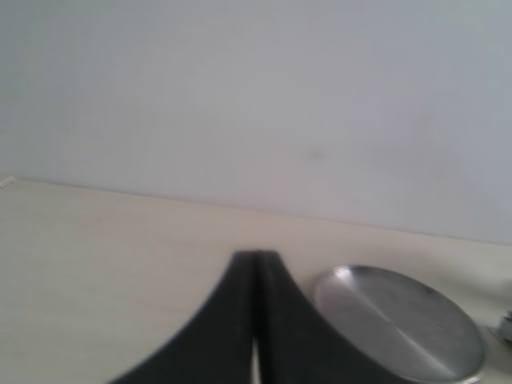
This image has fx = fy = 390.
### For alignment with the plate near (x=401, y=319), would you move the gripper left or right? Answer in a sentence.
The side of the gripper that the plate near (x=401, y=319) is on is the right.

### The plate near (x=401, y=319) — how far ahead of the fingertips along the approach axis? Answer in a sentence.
Along the tool axis, the plate near (x=401, y=319) sits beyond the tool tip by 28.3 cm.

